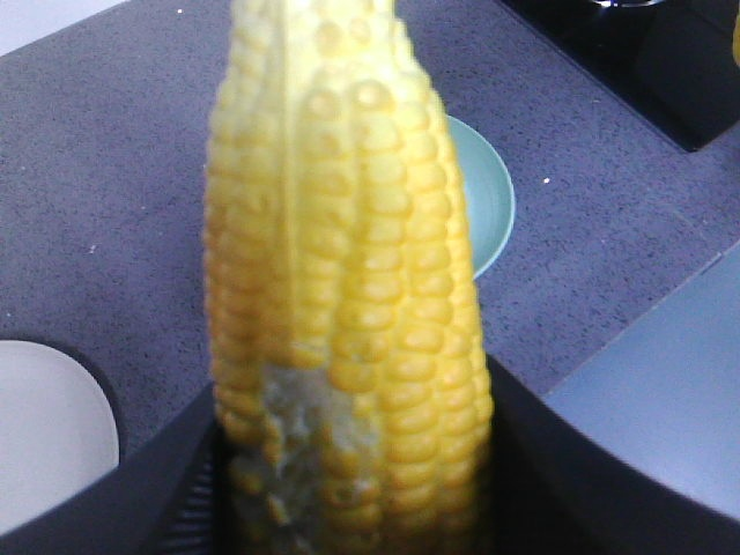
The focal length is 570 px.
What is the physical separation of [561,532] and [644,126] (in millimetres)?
574

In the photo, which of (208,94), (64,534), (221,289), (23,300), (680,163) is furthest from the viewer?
(208,94)

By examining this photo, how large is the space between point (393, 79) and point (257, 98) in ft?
0.07

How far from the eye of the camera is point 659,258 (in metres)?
0.49

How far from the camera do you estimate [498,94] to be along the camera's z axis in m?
0.58

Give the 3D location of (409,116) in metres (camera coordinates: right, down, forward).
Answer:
(0.008, -0.020, 0.085)

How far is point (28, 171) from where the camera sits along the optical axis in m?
0.54

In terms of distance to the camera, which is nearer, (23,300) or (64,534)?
(64,534)

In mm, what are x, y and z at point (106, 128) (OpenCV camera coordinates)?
(-244, -119, 566)

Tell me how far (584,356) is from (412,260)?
1.364 ft

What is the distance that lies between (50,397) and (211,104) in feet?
1.01

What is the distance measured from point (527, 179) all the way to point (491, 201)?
0.178 ft

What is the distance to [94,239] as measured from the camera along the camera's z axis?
508 millimetres

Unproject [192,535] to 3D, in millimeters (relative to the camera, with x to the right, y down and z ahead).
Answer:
(-22, 39, 78)

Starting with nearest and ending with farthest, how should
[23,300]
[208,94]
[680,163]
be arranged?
1. [23,300]
2. [680,163]
3. [208,94]

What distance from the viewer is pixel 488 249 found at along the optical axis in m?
0.47

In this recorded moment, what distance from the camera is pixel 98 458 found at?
0.41m

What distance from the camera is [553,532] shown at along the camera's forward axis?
2.89 inches

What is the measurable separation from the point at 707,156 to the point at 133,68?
0.57 meters

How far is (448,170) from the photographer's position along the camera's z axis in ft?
0.29

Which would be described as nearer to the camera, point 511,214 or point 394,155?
point 394,155

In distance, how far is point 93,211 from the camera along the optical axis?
522mm
